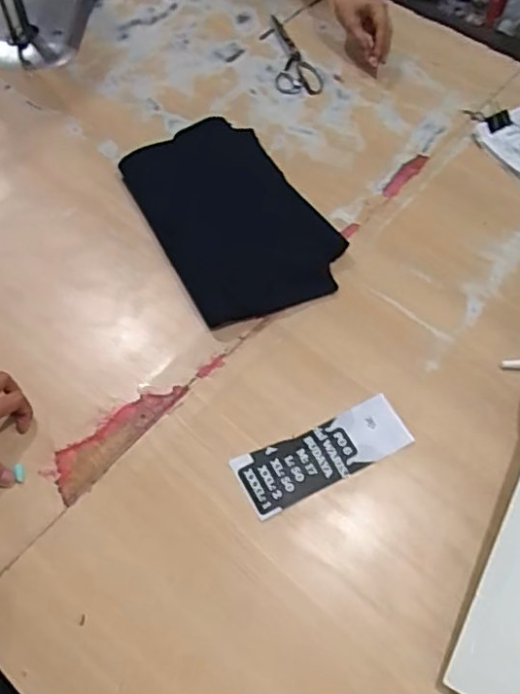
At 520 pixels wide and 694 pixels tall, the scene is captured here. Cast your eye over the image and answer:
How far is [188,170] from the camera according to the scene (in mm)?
861

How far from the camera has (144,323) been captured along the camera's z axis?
2.481 ft

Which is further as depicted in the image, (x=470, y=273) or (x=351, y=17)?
(x=351, y=17)

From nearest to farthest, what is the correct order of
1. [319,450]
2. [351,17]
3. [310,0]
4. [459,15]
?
[319,450] → [351,17] → [310,0] → [459,15]

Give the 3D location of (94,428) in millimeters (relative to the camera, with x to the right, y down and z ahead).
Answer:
(-199, 97, 677)

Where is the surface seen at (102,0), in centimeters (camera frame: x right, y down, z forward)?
(-31.5, -69.0, 113.4)

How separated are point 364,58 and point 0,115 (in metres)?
0.64

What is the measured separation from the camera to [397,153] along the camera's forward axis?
907mm

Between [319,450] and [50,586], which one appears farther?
[319,450]

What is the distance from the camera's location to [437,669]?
569 millimetres

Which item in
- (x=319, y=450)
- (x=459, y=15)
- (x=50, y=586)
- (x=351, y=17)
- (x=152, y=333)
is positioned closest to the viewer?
(x=50, y=586)

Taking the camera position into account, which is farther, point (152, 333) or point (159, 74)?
point (159, 74)

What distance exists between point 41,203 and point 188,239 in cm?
23.3

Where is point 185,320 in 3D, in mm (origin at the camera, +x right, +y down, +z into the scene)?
(-101, -36, 765)

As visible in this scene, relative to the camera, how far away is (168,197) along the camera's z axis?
857 mm

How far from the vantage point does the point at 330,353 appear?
0.74 metres

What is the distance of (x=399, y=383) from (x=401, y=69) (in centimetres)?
62.5

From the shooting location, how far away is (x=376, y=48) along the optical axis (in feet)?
3.19

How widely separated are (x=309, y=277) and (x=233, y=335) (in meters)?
0.14

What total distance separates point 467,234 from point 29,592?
2.382 ft

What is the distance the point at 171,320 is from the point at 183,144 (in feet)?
0.97

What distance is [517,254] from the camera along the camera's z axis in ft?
2.68

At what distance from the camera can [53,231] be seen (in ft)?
2.73
